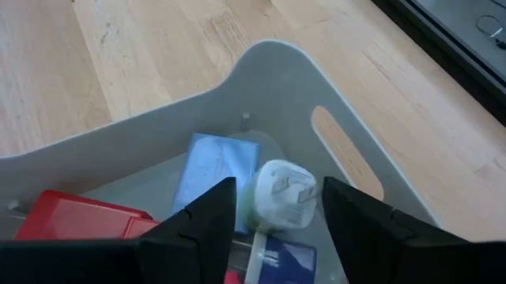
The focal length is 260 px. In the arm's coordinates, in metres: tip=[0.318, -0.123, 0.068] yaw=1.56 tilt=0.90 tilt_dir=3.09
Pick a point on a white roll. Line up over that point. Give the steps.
White roll: pixel (285, 192)
Where the gripper would land: (278, 187)
Offset right in the picture ≈ 0.003 m
Offset up in the picture ≈ -0.001 m
Picture right, in the arm's axes = (cos(yaw), sin(yaw)) = (cos(1.56), sin(1.56)) = (0.011, 1.000)
Picture up, in the arm's axes = (-sin(yaw), cos(yaw)) = (-1.000, 0.011)
Move = offset right × picture right + offset up × picture up = 0.003 × (0.011, 1.000) + (-0.001) × (-1.000, 0.011) = (0.001, 0.003) m
New position = tip + move = (0.318, -0.123) + (0.001, 0.003) = (0.319, -0.120) m
Distance to move = √(0.001² + 0.003²) = 0.003 m
Lined up before the move (within 0.02 m)? 0.003 < 0.02, so yes
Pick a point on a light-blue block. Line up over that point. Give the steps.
Light-blue block: pixel (214, 169)
Where the gripper would land: (278, 187)
Offset right in the picture ≈ -0.032 m
Offset up in the picture ≈ 0.025 m
Picture right, in the arm's axes = (cos(yaw), sin(yaw)) = (cos(1.56), sin(1.56)) = (0.011, 1.000)
Picture up, in the arm's axes = (-sin(yaw), cos(yaw)) = (-1.000, 0.011)
Move = offset right × picture right + offset up × picture up = -0.032 × (0.011, 1.000) + 0.025 × (-1.000, 0.011) = (-0.025, -0.032) m
New position = tip + move = (0.318, -0.123) + (-0.025, -0.032) = (0.293, -0.155) m
Distance to move = √((-0.025)² + (-0.032)²) = 0.041 m
Lined up before the move (within 0.02 m)? 0.041 ≥ 0.02, so no
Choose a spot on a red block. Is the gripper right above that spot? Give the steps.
Red block: pixel (80, 219)
Where the gripper would land: (278, 187)
Offset right in the picture ≈ -0.100 m
Offset up in the picture ≈ -0.006 m
Picture right, in the arm's axes = (cos(yaw), sin(yaw)) = (cos(1.56), sin(1.56)) = (0.011, 1.000)
Picture up, in the arm's axes = (-sin(yaw), cos(yaw)) = (-1.000, 0.011)
Move = offset right × picture right + offset up × picture up = -0.100 × (0.011, 1.000) + (-0.006) × (-1.000, 0.011) = (0.005, -0.100) m
New position = tip + move = (0.318, -0.123) + (0.005, -0.100) = (0.323, -0.223) m
Distance to move = √(0.005² + (-0.100)²) = 0.100 m
Lined up (within 0.02 m)? 0.100 ≥ 0.02, so no
